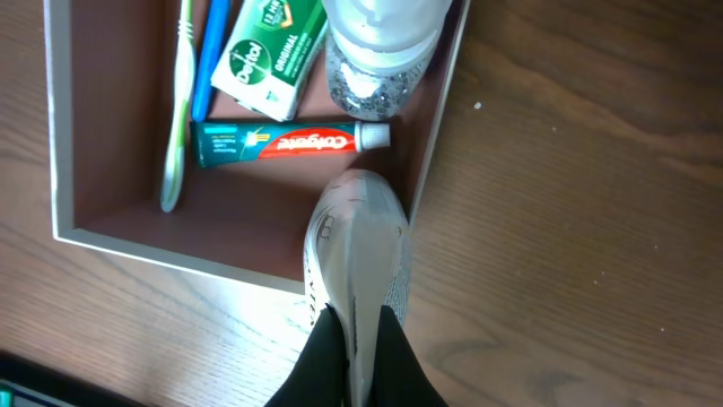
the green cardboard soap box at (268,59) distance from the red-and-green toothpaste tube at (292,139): 5.3 cm.
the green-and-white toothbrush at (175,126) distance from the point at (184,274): 12.8 cm.
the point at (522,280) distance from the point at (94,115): 31.8 cm.
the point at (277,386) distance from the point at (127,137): 24.3 cm.
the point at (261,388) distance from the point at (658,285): 34.1 cm.
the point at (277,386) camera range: 33.2 cm.
